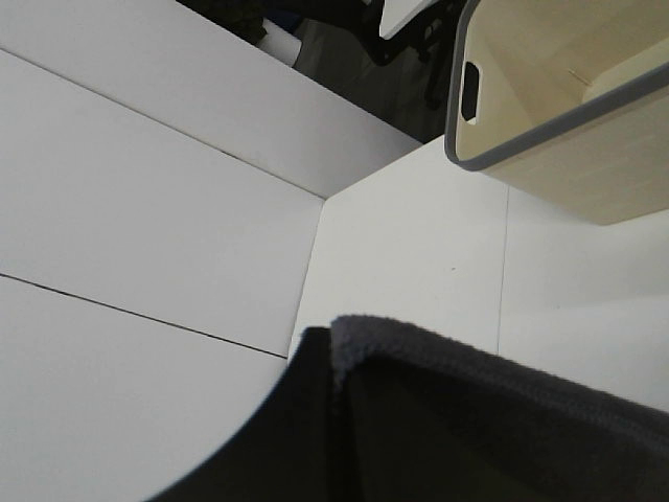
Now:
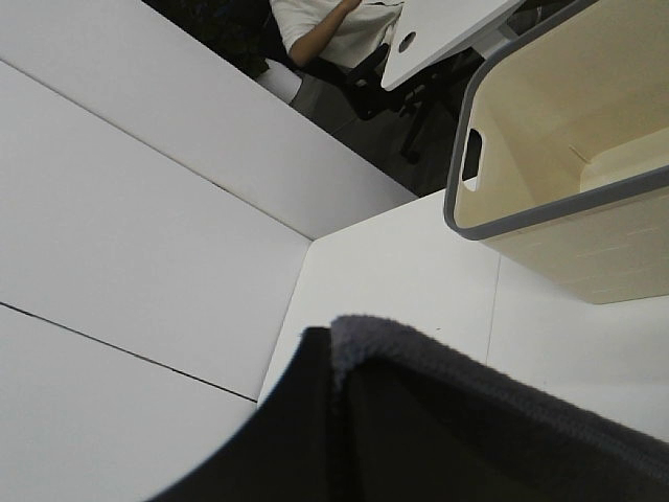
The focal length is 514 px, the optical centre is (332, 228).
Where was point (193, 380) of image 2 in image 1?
[225, 342]
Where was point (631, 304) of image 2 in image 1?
[639, 220]
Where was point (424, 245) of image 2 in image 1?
[434, 189]
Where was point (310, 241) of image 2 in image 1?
[324, 199]
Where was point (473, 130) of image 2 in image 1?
[468, 63]
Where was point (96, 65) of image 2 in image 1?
[93, 45]
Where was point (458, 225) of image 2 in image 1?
[459, 158]
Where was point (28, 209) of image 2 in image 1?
[47, 194]
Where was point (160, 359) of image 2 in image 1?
[191, 324]
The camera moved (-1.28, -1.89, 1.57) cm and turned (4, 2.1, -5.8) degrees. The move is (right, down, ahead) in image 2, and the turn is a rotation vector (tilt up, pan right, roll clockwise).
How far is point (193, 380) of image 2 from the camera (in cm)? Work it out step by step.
In image 1: (225, 342)
Lens distortion: small
With the camera's turn undone = (225, 342) rotated by (-4, -2.1, 5.8) degrees = (190, 369)
Parallax in y = 369 - 380 = -11 px
Pixels from centre = 369 - 228 = 141 px
Depth = (focal length * move down - pixels from centre * move ahead) / parallax = (514 * (-1.89) - 141 * 1.57) / (-11) = (-971.46 - 221.37) / (-11) = -1192.83 / (-11) = 108.4 cm
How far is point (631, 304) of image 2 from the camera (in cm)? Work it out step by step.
In image 1: (639, 220)
Lens distortion: small
With the camera's turn undone = (639, 220) rotated by (-4, -2.1, 5.8) degrees = (612, 285)
Parallax in x = 612 - 631 = -19 px
Pixels from centre = 612 - 332 = 280 px
Depth = (focal length * move right - pixels from centre * move ahead) / parallax = (514 * (-1.28) - 280 * 1.57) / (-19) = (-657.92 - 439.6) / (-19) = -1097.52 / (-19) = 57.8 cm
